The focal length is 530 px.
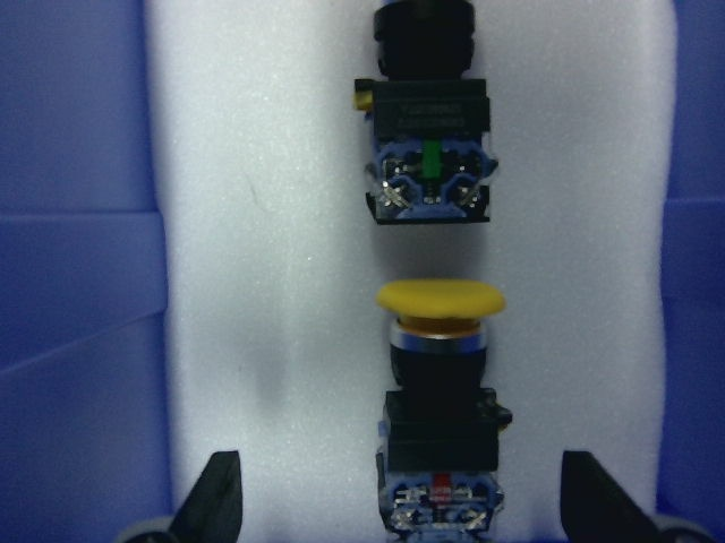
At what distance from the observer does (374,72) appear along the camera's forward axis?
0.566 feet

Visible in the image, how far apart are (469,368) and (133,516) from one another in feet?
0.358

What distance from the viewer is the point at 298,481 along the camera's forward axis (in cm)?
18.5

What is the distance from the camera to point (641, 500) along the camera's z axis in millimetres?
186

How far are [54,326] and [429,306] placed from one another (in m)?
0.097

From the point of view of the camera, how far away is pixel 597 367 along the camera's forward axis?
0.182m

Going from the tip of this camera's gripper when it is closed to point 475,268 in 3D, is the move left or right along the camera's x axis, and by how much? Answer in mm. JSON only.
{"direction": "right", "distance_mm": 25}

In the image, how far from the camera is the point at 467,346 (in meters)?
0.153

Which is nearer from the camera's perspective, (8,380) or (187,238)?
(8,380)

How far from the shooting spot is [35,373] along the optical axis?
11.2cm

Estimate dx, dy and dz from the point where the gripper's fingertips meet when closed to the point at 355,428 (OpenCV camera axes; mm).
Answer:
(-16, -3, 24)

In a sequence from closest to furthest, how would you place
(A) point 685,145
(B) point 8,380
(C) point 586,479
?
(B) point 8,380 → (C) point 586,479 → (A) point 685,145

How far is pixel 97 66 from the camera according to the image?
0.141 metres

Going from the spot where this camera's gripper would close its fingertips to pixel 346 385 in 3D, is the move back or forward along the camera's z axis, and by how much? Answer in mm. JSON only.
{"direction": "forward", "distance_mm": 23}

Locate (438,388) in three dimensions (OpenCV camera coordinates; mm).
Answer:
(22, 34, 155)

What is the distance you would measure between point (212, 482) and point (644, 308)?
14.8 cm

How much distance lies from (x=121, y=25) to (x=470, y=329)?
0.137 m

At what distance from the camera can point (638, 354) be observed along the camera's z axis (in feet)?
0.596

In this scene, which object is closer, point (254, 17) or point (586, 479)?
point (586, 479)

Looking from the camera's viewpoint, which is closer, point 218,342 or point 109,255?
point 109,255

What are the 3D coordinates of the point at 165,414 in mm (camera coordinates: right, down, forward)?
(-68, 48, 180)

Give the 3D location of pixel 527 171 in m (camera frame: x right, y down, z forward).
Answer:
(0.054, -0.034, 0.176)

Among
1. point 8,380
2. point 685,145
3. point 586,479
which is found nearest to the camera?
point 8,380

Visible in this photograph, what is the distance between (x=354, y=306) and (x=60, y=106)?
0.335 feet

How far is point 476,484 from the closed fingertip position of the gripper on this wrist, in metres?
0.022

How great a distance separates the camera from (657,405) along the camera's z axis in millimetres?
183

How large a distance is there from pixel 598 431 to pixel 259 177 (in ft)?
0.481
